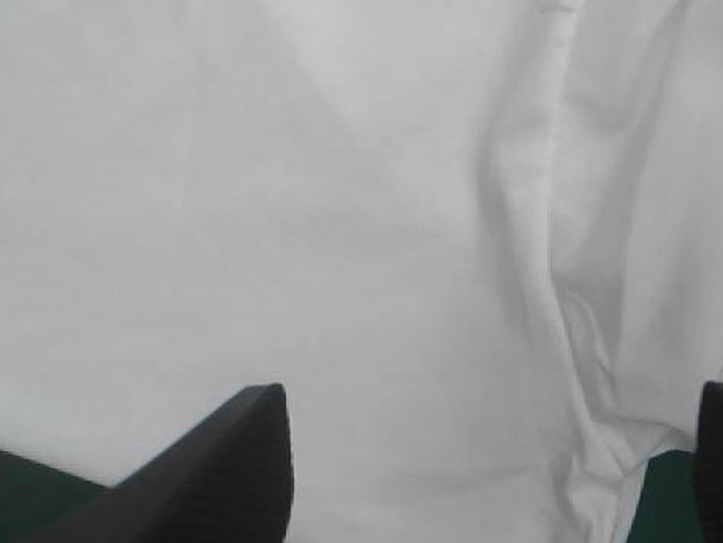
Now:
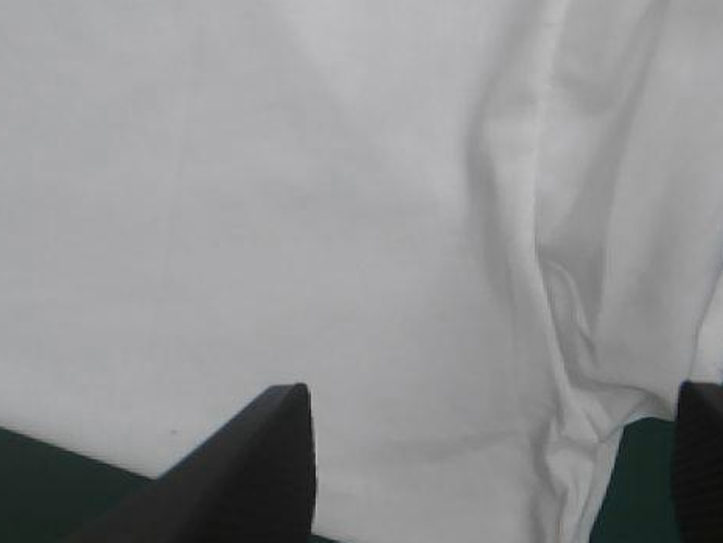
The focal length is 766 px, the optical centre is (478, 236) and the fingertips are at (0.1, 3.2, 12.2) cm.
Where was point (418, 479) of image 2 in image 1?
[435, 511]
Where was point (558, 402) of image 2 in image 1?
[580, 436]
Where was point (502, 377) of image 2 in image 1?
[521, 408]
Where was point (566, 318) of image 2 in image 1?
[586, 350]
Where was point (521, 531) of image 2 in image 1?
out of view
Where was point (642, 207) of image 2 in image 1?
[663, 235]
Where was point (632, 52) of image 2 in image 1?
[646, 70]
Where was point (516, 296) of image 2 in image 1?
[533, 326]
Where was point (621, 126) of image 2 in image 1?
[637, 149]
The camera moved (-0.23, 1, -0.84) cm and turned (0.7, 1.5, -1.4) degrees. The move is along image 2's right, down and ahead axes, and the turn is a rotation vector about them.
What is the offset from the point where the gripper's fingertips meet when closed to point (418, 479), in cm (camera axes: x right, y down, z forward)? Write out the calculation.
In image 1: (435, 511)
Lens distortion: small
Corrected for the turn = (435, 511) rotated by (-0.7, -1.5, 1.4) degrees = (408, 521)
Disparity in y = 521 - 479 = 42 px
Pixels from centre = 521 - 236 = 285 px
Depth = (focal length * move down - pixels from centre * move ahead) / disparity = (766 * 1 - 285 * (-0.84)) / 42 = (766 - (-239.4)) / 42 = 1005.4 / 42 = 23.9 cm
Right of the camera = (x - centre x) * depth / focal length = (418 - 478) * 23.9 / 766 = -1.9 cm
Down from the camera = (y - centre y) * depth / focal length = (479 - 236) * 23.9 / 766 = 7.6 cm
Offset = (right, down, depth) - fingertips = (-1.9, 7.6, 23.9) - (0.1, 3.2, 12.2) = (-2.0, 4.4, 11.7) cm
Would the fingertips close on that exact spot? no
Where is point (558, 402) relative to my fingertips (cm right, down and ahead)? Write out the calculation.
In image 1: (580, 436)
Lens distortion: small
Corrected for the turn = (580, 436) rotated by (-0.7, -1.5, 1.4) degrees = (555, 448)
Disparity in y = 448 - 402 = 46 px
Pixels from centre = 448 - 236 = 212 px
Depth = (focal length * move down - pixels from centre * move ahead) / disparity = (766 * 1 - 212 * (-0.84)) / 46 = (766 - (-178.08)) / 46 = 944.08 / 46 = 20.5 cm
Right of the camera = (x - centre x) * depth / focal length = (558 - 478) * 20.5 / 766 = 2.1 cm
Down from the camera = (y - centre y) * depth / focal length = (402 - 236) * 20.5 / 766 = 4.4 cm
Offset = (right, down, depth) - fingertips = (2.1, 4.4, 20.5) - (0.1, 3.2, 12.2) = (2.0, 1.2, 8.3) cm
Would the fingertips close on that exact spot? no
